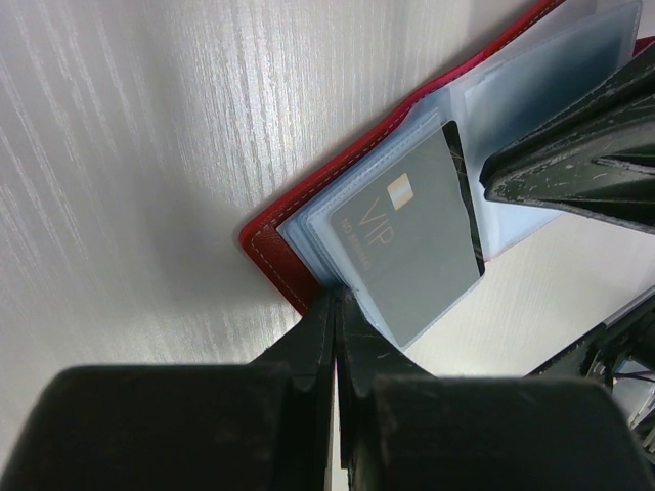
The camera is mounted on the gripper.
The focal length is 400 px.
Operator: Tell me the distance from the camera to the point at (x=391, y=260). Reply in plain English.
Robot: The camera sees the point at (x=391, y=260) at a depth of 14.7 cm.
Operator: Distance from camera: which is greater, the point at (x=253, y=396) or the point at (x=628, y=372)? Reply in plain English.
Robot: Between the point at (x=628, y=372) and the point at (x=253, y=396), the one that lies farther from the camera is the point at (x=628, y=372).
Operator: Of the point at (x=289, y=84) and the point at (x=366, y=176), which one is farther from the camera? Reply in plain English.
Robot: Comparing the point at (x=289, y=84) and the point at (x=366, y=176), the more distant object is the point at (x=366, y=176).
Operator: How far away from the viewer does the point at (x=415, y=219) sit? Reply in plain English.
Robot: Seen from the camera, the point at (x=415, y=219) lies at a depth of 14.5 cm.
